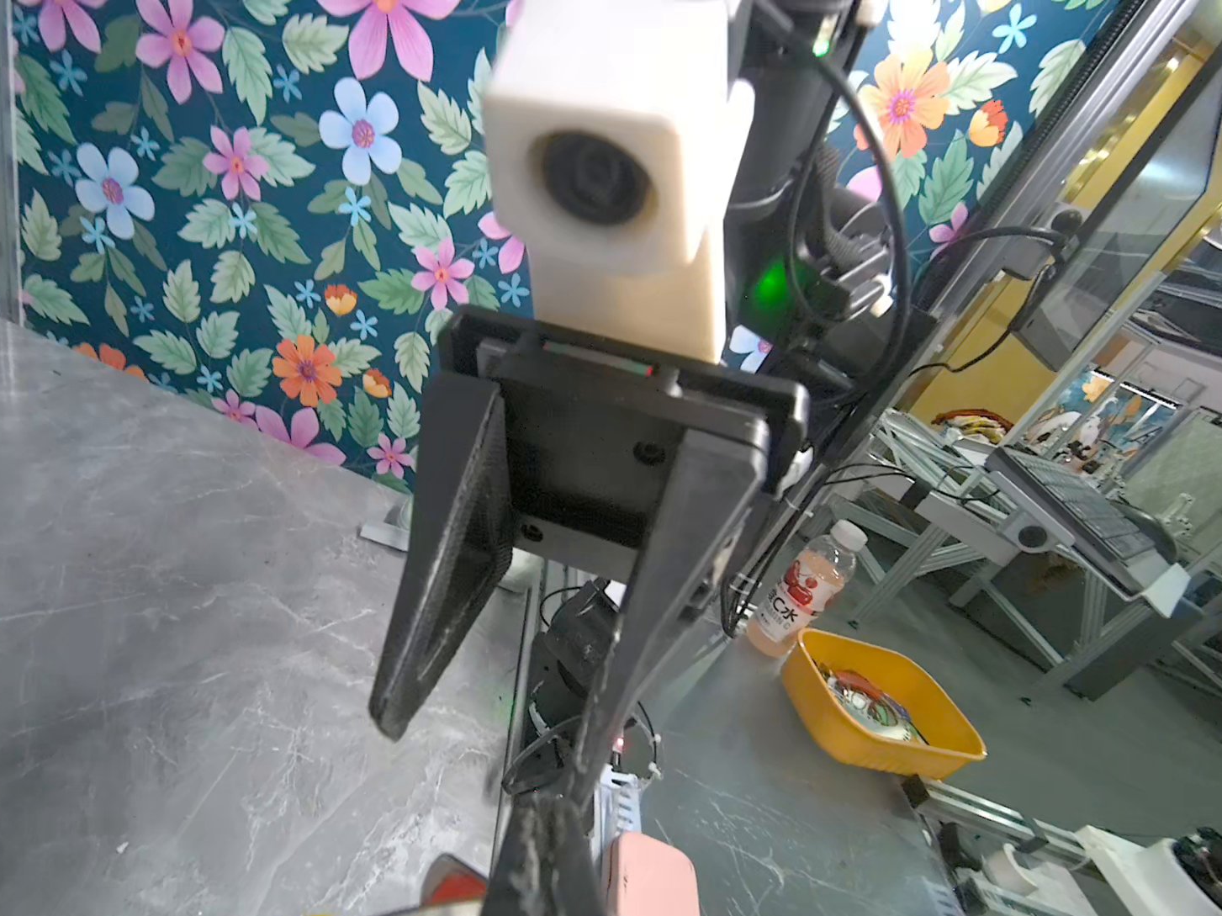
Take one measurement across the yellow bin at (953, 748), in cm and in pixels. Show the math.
Real span: about 26.0 cm
Edges: (784, 683), (981, 738)
Span in pixels = sqrt((981 - 784)^2 + (738 - 683)^2) = 205 px
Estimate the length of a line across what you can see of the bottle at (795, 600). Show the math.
Real span: about 20.0 cm
Edges: (755, 647), (858, 526)
Span in pixels = sqrt((858 - 755)^2 + (647 - 526)^2) = 159 px
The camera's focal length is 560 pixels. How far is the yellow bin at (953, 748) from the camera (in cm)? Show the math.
Depth = focal length * real span / span in pixels = 560 * 26.0 / 205 = 71.0 cm
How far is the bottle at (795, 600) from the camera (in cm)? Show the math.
Depth = focal length * real span / span in pixels = 560 * 20.0 / 159 = 70.4 cm
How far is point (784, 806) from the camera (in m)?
0.586
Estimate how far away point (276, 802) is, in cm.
39.3
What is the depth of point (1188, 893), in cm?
63.8
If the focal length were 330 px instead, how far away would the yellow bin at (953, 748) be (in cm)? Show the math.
Depth = focal length * real span / span in pixels = 330 * 26.0 / 205 = 41.9 cm
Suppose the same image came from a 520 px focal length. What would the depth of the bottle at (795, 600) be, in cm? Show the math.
Depth = focal length * real span / span in pixels = 520 * 20.0 / 159 = 65.4 cm
